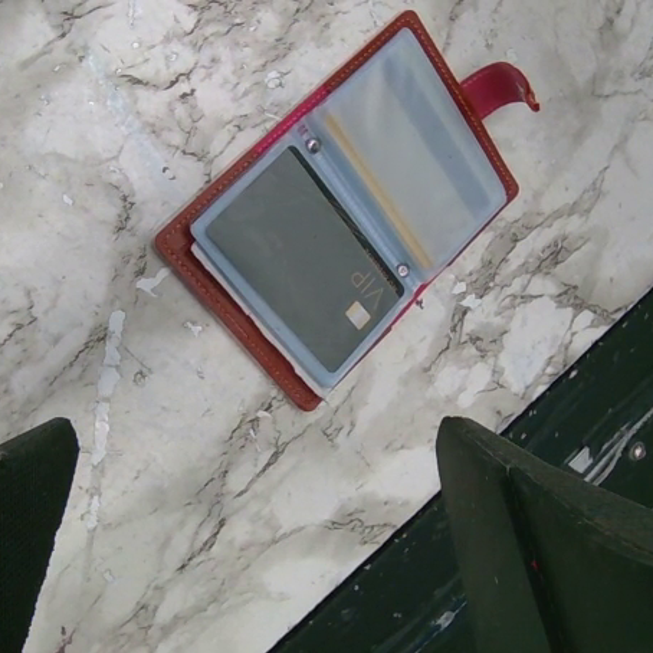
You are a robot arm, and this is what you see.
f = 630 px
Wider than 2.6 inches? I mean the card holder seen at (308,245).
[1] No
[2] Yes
2
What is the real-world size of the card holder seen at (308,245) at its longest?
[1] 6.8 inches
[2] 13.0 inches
1
